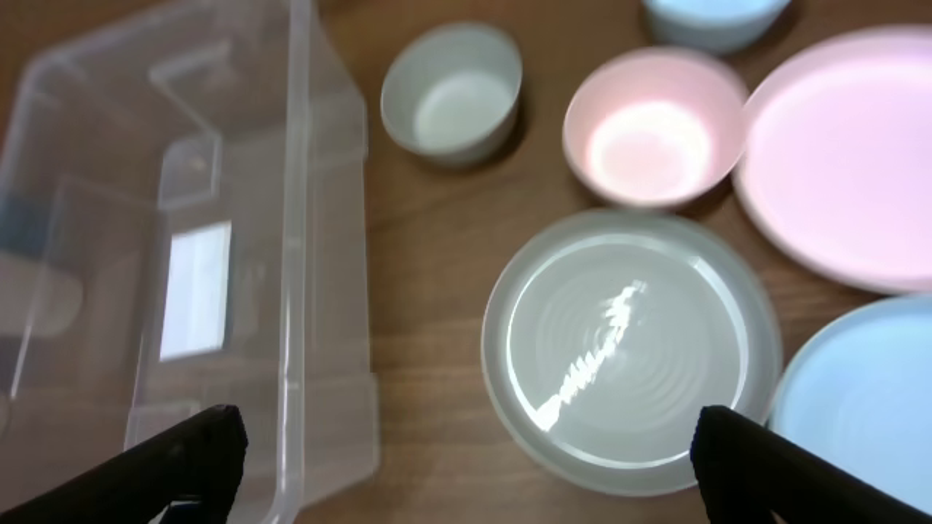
To avoid a collision with the grey plate at <628, 350>, should the gripper sidestep left or right?

left

which direction should the gripper slide sideways so it gets closer to the light blue plate at <874, 393>?

right

Are the gripper's fingertips right or left of the pink plate at <861, 146> from this viewpoint?

left

Does the pink plate at <861, 146> need to move down or up in the image so that it reaches the grey plate at <628, 350>?

down

